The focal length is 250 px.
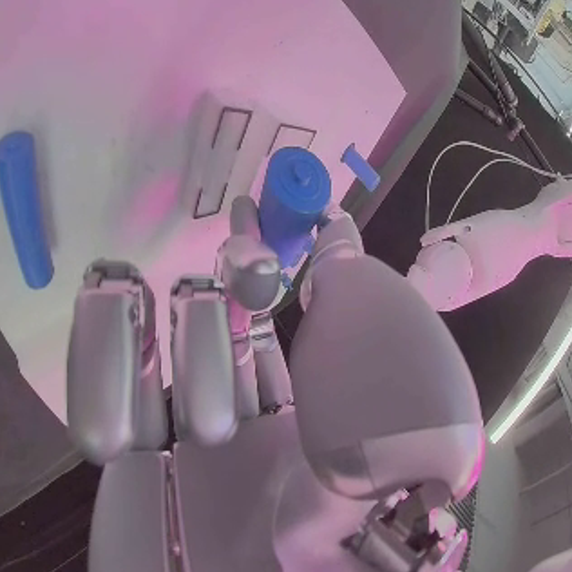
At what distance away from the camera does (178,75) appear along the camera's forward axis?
79 mm

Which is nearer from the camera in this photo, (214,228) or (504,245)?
(214,228)

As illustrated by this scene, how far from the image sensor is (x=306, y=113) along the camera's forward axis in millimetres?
154

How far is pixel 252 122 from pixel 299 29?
5.0cm

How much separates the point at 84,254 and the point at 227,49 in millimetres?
103

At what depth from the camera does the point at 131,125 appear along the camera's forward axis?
79 millimetres

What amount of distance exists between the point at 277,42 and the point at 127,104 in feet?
0.251

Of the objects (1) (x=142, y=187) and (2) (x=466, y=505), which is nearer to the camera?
(1) (x=142, y=187)

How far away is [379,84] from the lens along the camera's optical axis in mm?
195

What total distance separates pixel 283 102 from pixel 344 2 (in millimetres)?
65

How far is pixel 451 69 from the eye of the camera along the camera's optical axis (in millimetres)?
335

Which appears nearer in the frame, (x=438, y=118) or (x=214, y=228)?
(x=214, y=228)

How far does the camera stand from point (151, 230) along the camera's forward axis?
0.125m

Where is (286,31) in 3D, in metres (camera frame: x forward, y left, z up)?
(0.097, 0.001, 0.104)

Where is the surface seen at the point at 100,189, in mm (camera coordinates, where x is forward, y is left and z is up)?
(85, 81, 32)

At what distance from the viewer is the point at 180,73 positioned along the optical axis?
0.079 m

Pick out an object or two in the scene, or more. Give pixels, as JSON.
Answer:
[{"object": "cylinder", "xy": [292, 196]}, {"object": "blue rod", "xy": [22, 205]}]

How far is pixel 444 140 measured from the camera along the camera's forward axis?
22.04 inches
